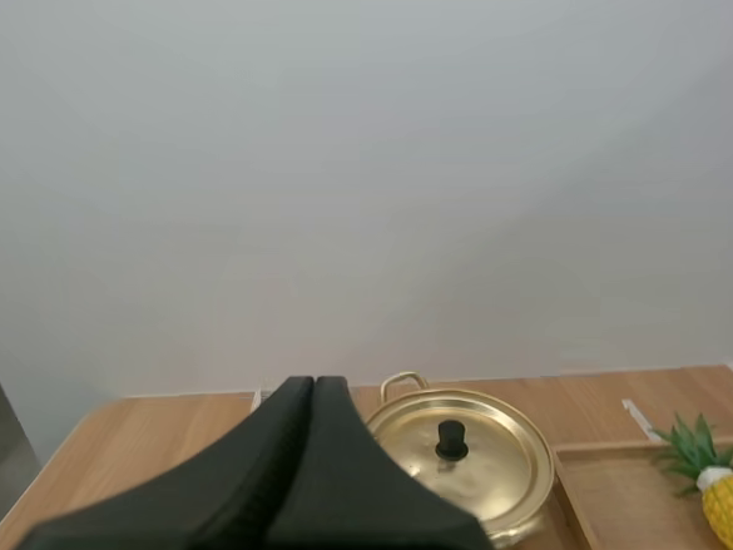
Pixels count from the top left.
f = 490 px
The distance between the lens and the pot at (460, 457) is 41.3cm.
In this image, the depth of the pineapple at (723, 503) is roughly 38.5cm.
Seen from the camera, the spot at pixel (58, 93) lies at a depth of 48.2cm.
Relative to the camera, the spot at pixel (667, 77) sits at a depth of 48.3cm.
The distance separating the pineapple at (723, 503) and the spot at pixel (109, 412) is roughly 65.7cm.
The estimated distance from the pot at (460, 457) to the spot at pixel (84, 107) is 49.4cm.
In this image, the depth of the spot at pixel (441, 412) is roughly 48.0cm.
